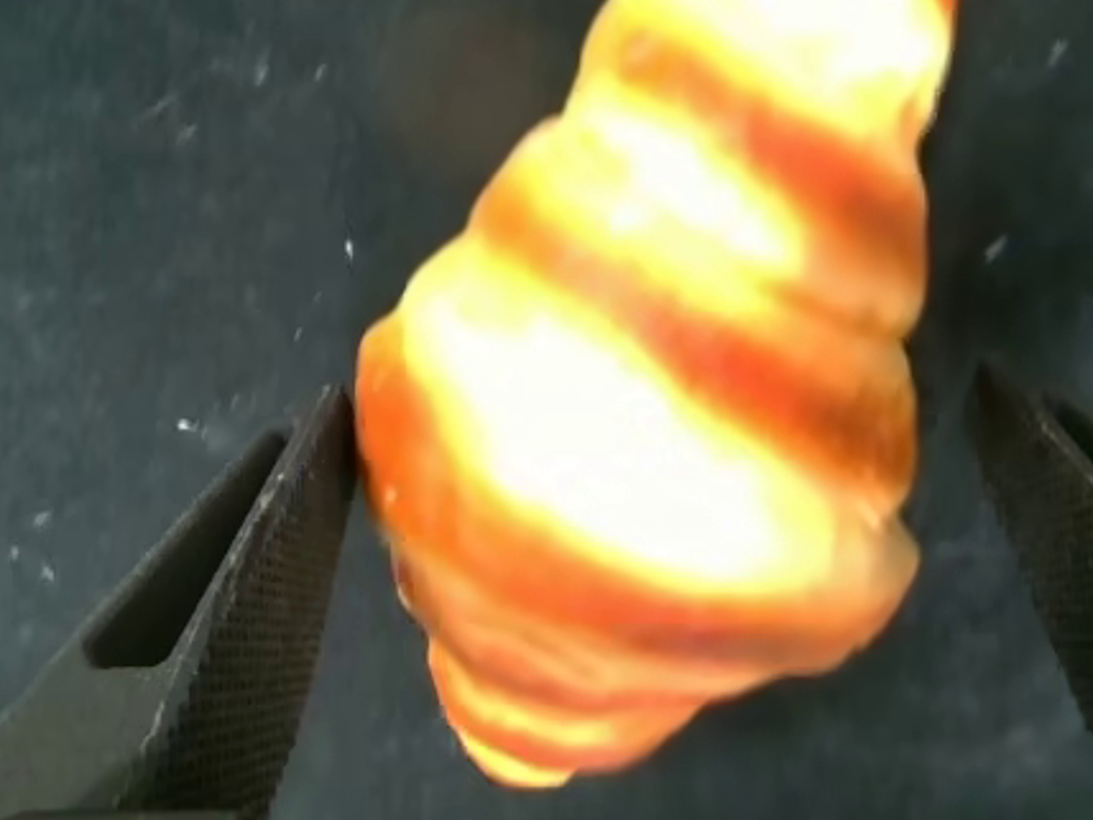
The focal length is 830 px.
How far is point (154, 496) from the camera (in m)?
0.146
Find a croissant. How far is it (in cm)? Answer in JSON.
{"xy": [637, 399], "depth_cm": 8.6}
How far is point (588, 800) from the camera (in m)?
0.171
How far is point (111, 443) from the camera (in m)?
0.143
